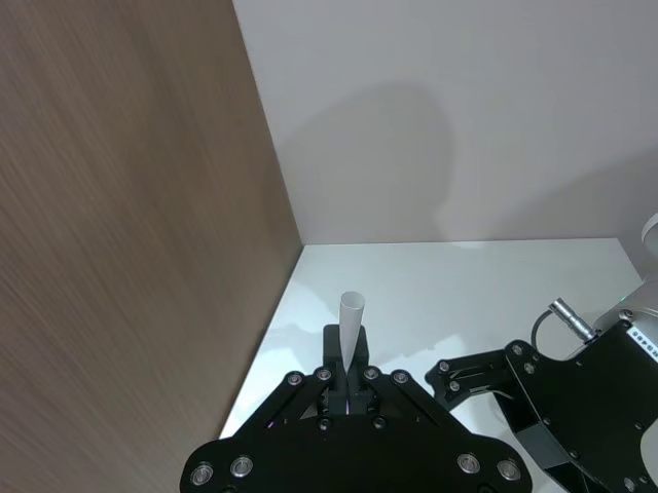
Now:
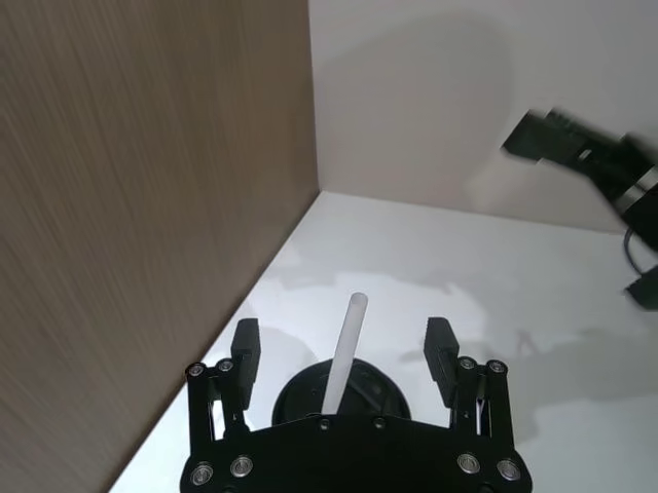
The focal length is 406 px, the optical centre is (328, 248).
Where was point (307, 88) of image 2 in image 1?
[273, 162]
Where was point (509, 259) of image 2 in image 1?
[480, 282]
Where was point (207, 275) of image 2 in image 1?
[211, 357]
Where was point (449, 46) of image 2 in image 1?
[388, 108]
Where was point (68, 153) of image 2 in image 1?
[80, 306]
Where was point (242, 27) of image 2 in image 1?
[202, 142]
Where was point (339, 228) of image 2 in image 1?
[325, 279]
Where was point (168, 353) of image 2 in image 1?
[189, 434]
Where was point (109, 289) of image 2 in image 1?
[130, 398]
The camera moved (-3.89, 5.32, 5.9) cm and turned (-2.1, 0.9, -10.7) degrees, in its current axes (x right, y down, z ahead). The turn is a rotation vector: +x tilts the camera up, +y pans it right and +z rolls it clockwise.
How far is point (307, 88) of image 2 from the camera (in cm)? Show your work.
Match in image 1: (273, 162)
Lens distortion: small
Corrected for the turn = (273, 162) rotated by (2.1, -0.9, 10.7) degrees = (285, 137)
Parallax in y = 137 - 88 = 49 px
Pixels from centre = 137 - 248 = -111 px
Depth = (focal length × move down - pixels from centre × move ahead) / parallax = (406 × 5.32 - (-111) × 5.9) / 49 = (2159.92 - (-654.9)) / 49 = 2814.82 / 49 = 57.4 cm
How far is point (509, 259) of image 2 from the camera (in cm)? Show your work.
Match in image 1: (480, 282)
Lens distortion: small
Corrected for the turn = (480, 282) rotated by (2.1, -0.9, 10.7) degrees = (465, 294)
Parallax in x = 465 - 509 = -44 px
Pixels from centre = 465 - 328 = 137 px
Depth = (focal length × move right - pixels from centre × move ahead) / parallax = (406 × (-3.89) - 137 × 5.9) / (-44) = (-1579.34 - 808.3) / (-44) = -2387.64 / (-44) = 54.3 cm
